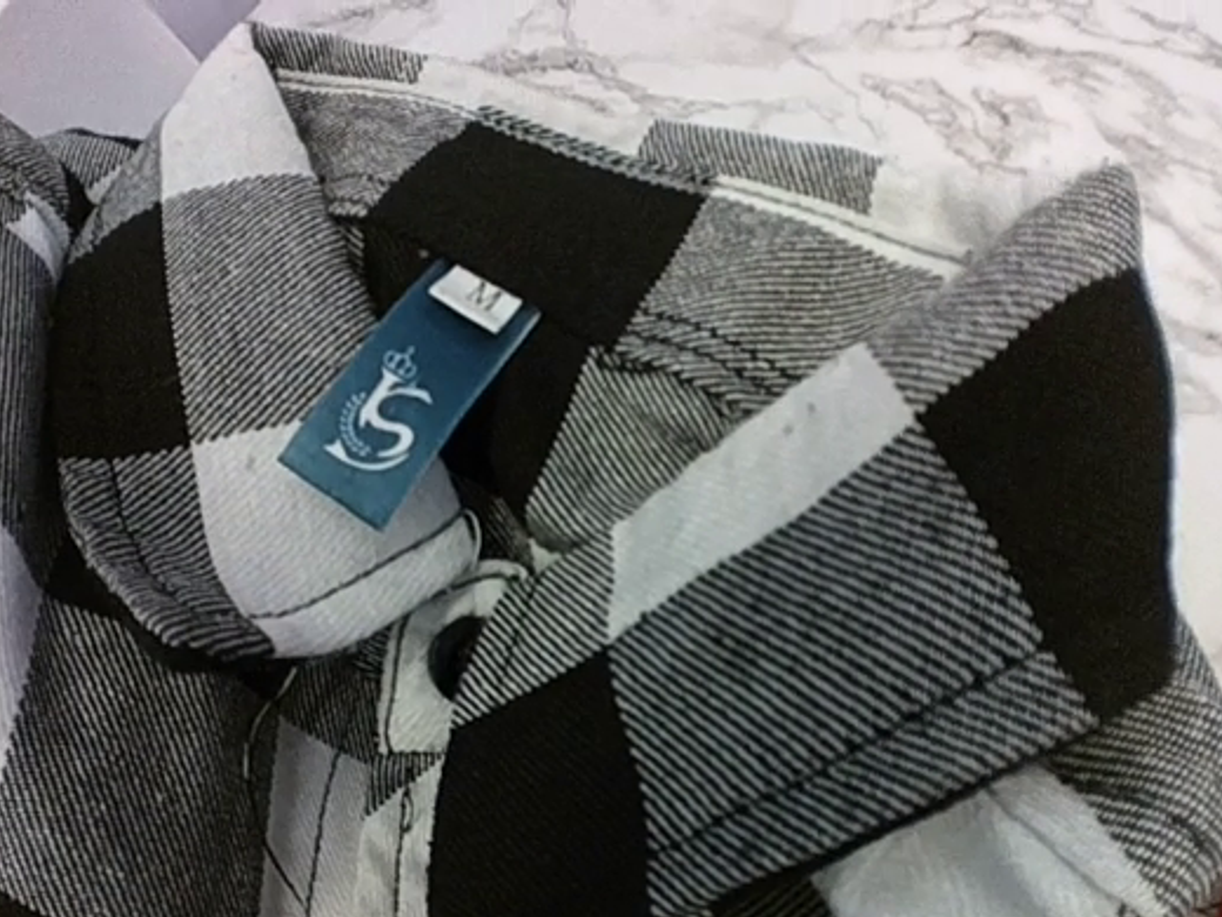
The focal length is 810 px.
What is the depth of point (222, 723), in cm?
11.7
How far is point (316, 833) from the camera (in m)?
0.12
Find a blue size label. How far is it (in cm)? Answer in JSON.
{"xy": [405, 393], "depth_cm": 11.1}
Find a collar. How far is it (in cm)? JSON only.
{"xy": [821, 588], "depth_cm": 7.0}
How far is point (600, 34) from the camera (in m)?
0.29
